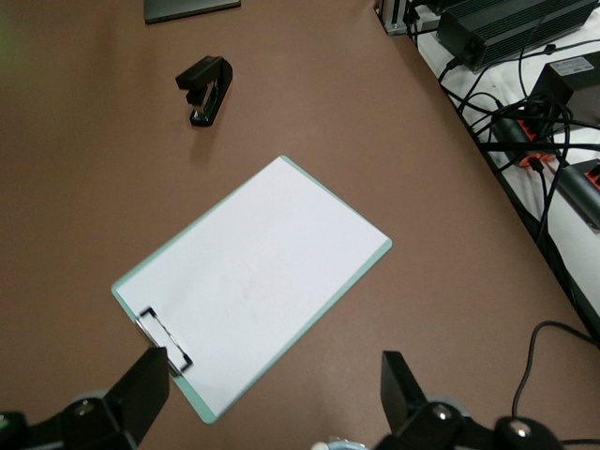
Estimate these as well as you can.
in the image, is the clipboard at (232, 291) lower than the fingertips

No.

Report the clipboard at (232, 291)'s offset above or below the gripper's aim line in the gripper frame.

Down by 55 millimetres.

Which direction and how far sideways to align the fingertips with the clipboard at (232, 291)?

Left by 75 millimetres.

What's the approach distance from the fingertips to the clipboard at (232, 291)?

About 289 millimetres.

